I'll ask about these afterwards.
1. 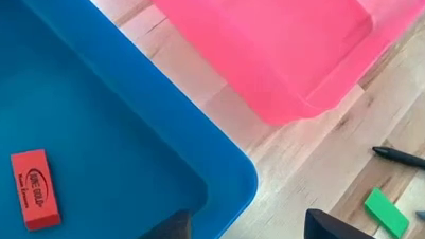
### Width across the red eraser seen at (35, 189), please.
21 mm

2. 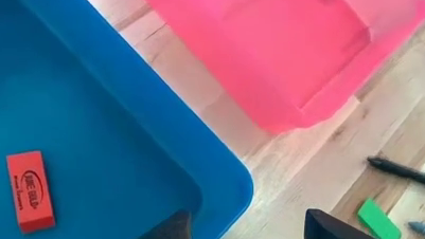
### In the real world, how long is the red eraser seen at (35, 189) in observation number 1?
51 mm

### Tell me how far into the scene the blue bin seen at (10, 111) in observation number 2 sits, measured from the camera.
231 mm

